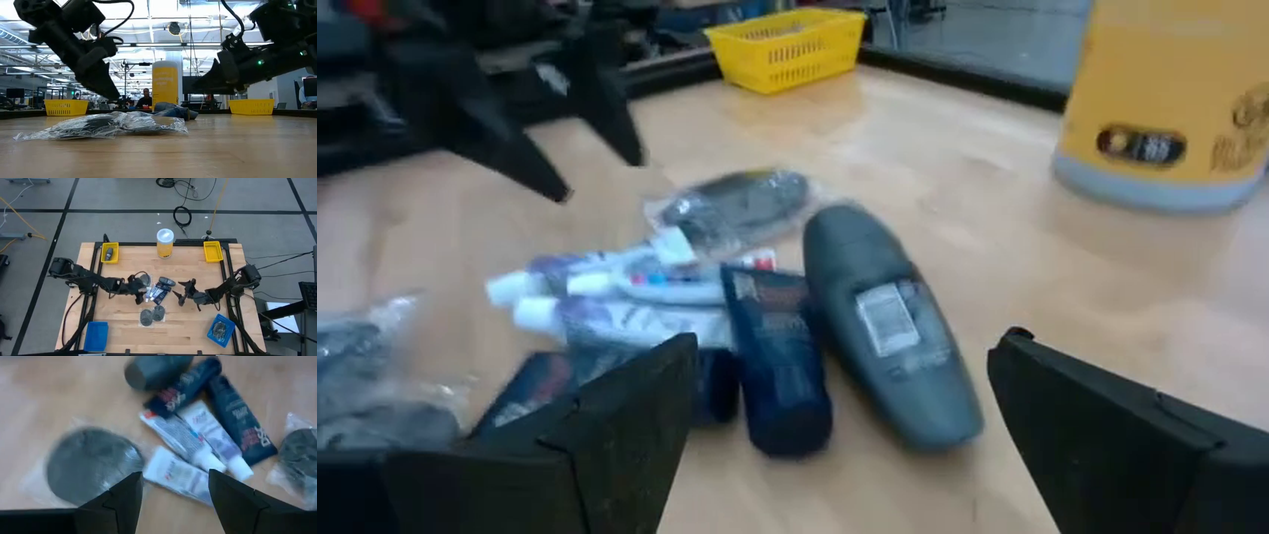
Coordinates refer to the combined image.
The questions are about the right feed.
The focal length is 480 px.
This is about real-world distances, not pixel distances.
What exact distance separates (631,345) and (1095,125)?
27.5cm

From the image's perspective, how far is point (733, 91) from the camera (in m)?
0.535

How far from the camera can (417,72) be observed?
0.190 meters

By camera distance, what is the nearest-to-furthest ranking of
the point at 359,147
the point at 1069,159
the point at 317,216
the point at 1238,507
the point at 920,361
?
1. the point at 1238,507
2. the point at 920,361
3. the point at 1069,159
4. the point at 317,216
5. the point at 359,147

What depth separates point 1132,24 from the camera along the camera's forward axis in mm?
239

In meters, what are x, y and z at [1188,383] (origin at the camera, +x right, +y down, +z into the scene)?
(0.147, 0.042, 0.177)

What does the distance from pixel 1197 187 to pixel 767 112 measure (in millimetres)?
340

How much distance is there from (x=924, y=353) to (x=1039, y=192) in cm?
19.3

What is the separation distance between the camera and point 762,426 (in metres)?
0.156

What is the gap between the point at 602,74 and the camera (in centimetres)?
25.0

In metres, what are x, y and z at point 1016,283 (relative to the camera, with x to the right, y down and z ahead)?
(0.108, 0.007, 0.231)

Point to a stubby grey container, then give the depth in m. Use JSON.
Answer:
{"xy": [890, 349], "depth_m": 0.167}

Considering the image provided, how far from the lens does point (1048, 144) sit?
1.172ft

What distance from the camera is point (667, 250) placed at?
26.1 centimetres

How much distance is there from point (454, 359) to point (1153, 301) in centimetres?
32.0

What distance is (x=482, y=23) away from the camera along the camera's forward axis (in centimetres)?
22.0

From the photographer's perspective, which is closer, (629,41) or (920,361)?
(920,361)

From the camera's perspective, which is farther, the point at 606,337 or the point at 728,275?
the point at 728,275
